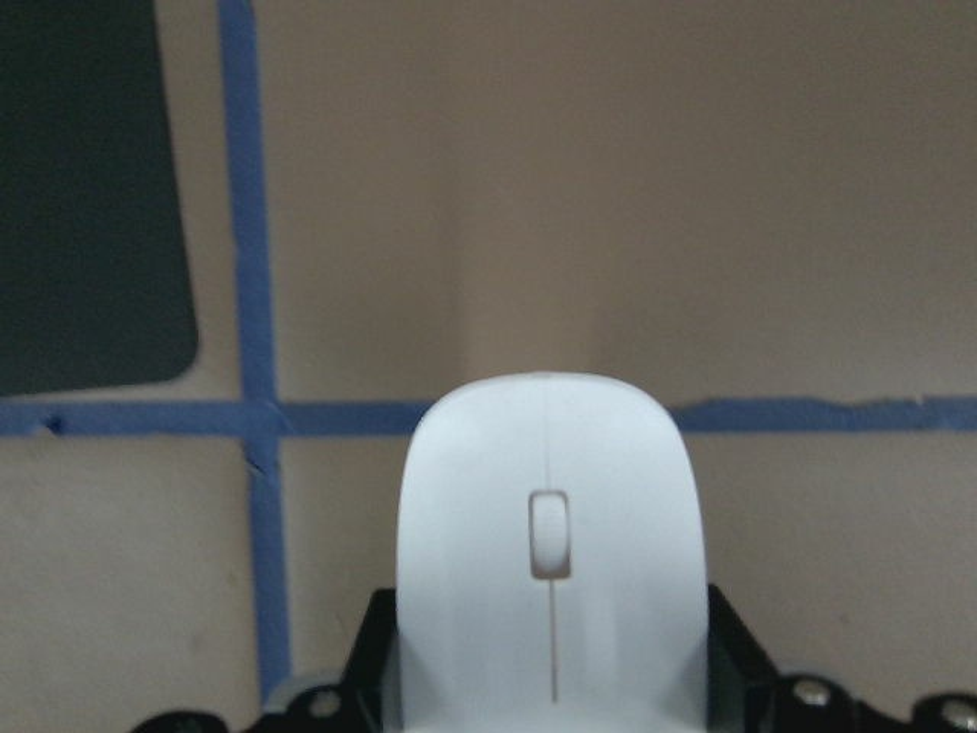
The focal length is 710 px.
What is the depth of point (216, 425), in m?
0.201
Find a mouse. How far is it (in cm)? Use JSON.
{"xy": [554, 607], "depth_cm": 12.7}
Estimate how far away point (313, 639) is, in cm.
20.8
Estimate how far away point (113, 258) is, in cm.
19.4
